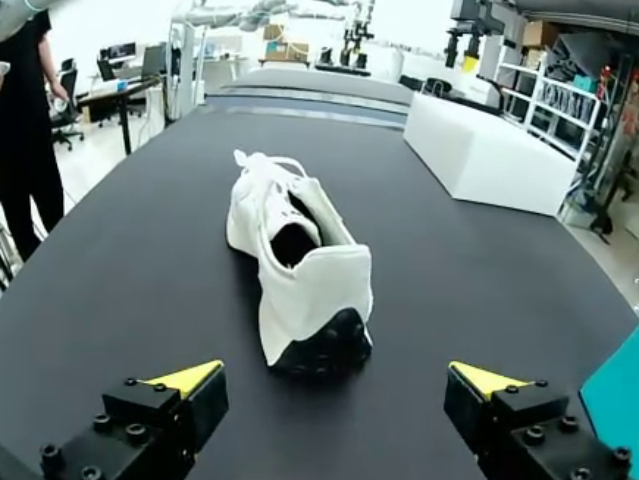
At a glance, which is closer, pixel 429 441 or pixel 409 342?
pixel 429 441

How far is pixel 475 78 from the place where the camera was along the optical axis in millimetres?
3042

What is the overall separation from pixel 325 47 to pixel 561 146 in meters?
3.271

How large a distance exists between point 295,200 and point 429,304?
18.0cm

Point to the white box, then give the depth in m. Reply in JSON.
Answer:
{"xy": [491, 160], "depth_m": 0.498}

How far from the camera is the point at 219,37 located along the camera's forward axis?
363.2 centimetres

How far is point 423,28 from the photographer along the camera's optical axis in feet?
11.481

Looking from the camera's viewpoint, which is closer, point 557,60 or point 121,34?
point 557,60

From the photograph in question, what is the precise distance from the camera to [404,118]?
1.209m

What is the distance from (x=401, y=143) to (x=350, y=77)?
1768 millimetres

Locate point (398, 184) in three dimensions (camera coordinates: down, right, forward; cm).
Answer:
(-10.7, 15.0, 56.8)

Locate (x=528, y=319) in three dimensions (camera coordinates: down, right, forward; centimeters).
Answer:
(9.5, 25.4, 30.5)

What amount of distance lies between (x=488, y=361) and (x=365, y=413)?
5.53 inches

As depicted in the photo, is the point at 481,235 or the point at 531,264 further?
the point at 481,235

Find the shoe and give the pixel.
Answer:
(294, 260)

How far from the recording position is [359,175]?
1.886 feet

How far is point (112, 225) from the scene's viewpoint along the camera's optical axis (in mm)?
370

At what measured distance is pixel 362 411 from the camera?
0.212 m

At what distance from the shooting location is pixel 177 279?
0.305 metres
